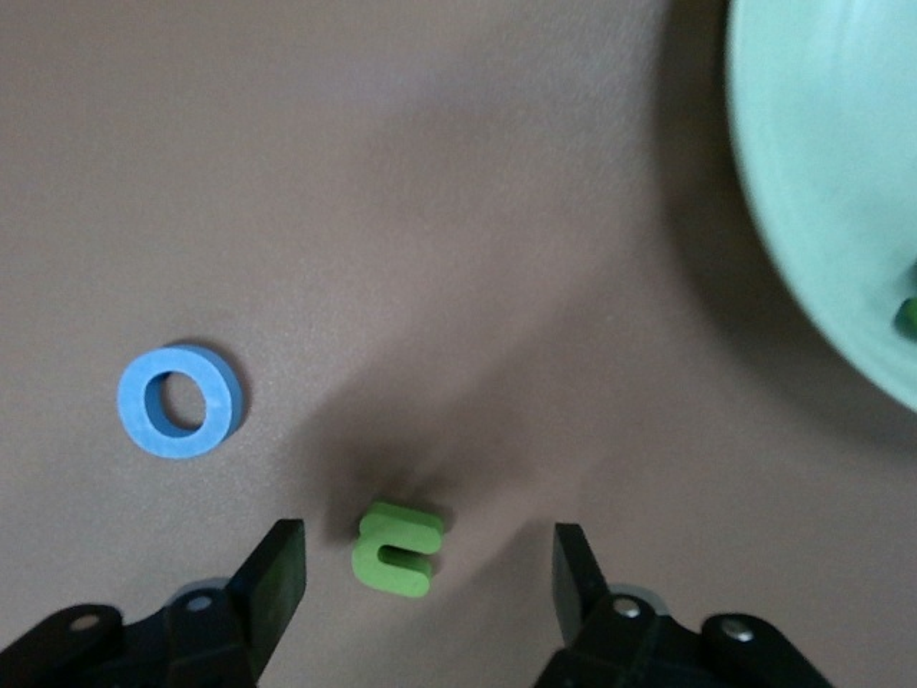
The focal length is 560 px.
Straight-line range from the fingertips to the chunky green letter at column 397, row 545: 0.011 m.
